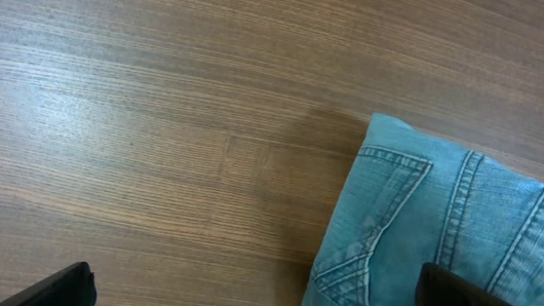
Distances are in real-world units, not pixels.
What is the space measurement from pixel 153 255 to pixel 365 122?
0.233m

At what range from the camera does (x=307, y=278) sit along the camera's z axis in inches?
12.52

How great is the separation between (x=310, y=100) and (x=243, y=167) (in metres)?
0.089

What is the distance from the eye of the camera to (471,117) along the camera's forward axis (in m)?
0.344

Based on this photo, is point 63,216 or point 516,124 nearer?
point 63,216

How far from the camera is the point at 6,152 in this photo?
26.8 centimetres

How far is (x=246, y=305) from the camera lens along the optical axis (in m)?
0.308

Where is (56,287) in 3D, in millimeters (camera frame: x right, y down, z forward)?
(-51, 32, 76)

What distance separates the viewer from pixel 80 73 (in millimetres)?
278

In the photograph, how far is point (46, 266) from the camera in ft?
0.905

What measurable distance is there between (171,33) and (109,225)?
177 millimetres

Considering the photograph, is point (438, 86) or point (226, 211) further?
point (438, 86)

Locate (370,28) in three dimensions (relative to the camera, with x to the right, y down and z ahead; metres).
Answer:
(0.093, -0.119, 0.323)

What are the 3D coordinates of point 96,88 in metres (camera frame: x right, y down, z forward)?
(-0.150, -0.055, 0.280)

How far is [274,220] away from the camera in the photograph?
311 millimetres

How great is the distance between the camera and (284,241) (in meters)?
0.313

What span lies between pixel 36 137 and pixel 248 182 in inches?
7.30

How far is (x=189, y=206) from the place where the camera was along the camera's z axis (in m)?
0.297

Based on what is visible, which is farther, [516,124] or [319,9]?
[516,124]

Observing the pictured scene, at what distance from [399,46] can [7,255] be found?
1.315 ft

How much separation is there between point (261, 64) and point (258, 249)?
17.0 cm
